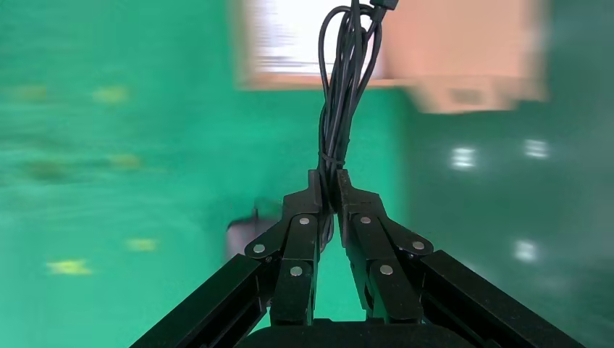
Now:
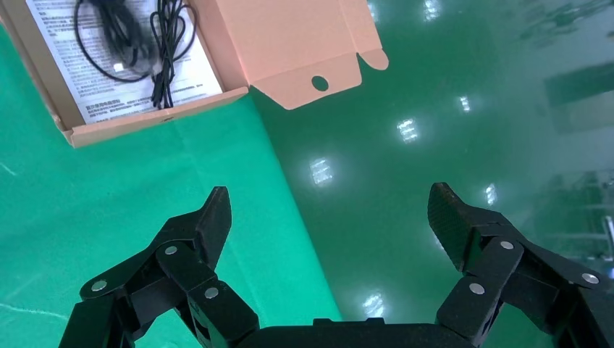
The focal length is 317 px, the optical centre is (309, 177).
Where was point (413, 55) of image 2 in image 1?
[566, 96]
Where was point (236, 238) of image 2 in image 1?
hidden
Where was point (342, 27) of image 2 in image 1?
[514, 47]
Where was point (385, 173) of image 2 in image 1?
[495, 205]
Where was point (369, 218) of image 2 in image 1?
[465, 243]
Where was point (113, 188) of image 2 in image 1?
[269, 136]
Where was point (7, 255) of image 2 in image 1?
[178, 166]
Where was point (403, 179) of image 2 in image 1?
[509, 217]
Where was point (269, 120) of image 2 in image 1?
[411, 117]
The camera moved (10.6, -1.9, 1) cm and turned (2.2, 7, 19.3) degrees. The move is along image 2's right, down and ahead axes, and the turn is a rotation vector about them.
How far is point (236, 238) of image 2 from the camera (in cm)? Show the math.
Match in image 1: hidden, so can't triangulate
Depth by eye ≈ 38.2 cm
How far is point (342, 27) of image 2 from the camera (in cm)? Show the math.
Match in image 1: (514, 47)
Lens distortion: small
Corrected for the turn = (514, 47) rotated by (-2.2, -7, -19.3) degrees = (414, 18)
Shift in x = 414 - 342 = 72 px
Pixels from centre = 414 - 309 = 105 px
Depth = (focal length × move right - pixels from centre × move ahead) / shift = (317 × 10.6 - 105 × 1) / 72 = (3360.2 - 105) / 72 = 3255.2 / 72 = 45.2 cm
